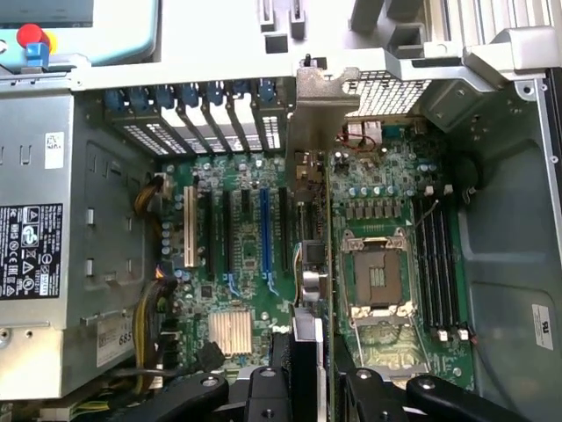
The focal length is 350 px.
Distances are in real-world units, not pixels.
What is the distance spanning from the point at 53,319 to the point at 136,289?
0.345 ft

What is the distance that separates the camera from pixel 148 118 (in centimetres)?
28.5

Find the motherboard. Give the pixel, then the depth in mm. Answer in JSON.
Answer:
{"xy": [236, 264], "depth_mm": 373}

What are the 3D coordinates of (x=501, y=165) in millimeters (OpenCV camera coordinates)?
(186, -42, 288)

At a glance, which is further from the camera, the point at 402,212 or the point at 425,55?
the point at 402,212

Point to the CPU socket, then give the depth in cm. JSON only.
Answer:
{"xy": [378, 281], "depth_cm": 36.5}

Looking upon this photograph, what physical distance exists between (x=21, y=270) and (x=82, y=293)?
4.0 centimetres

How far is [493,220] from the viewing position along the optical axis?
12.17 inches

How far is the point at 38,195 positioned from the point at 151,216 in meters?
0.13

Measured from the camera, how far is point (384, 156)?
383 mm

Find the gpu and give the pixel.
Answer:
(309, 290)

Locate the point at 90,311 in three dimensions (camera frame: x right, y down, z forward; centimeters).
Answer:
(-14.2, 7.2, 25.5)

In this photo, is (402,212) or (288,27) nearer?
(402,212)

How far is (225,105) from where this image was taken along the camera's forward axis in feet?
0.92

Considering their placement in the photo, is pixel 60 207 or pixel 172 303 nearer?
pixel 60 207

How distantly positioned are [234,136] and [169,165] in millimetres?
96

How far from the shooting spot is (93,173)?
269mm

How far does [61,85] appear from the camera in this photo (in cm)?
24.5

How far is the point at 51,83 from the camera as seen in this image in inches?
9.70

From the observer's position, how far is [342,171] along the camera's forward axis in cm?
38.3
